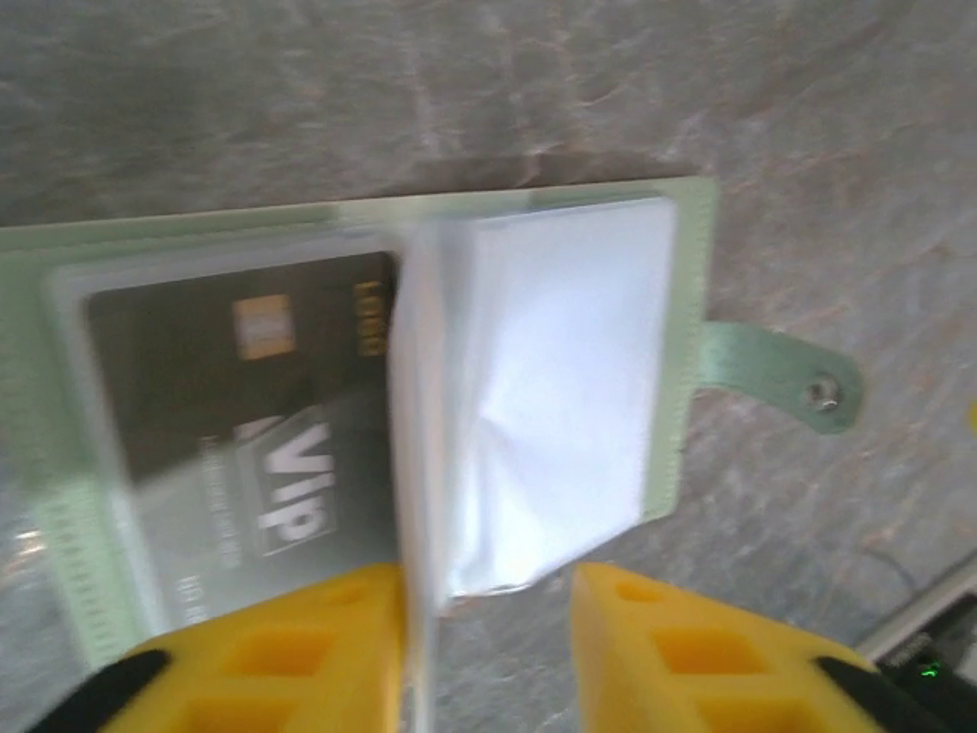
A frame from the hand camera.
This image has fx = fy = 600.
Please report the left/right offset of the dark chip card at (241,377) from the gripper.
A) left 1.8 inches
B) right 1.8 inches
A)
camera to the dark chip card at (241,377) distance pls
A) 3.0 inches
B) 4.3 inches
B)
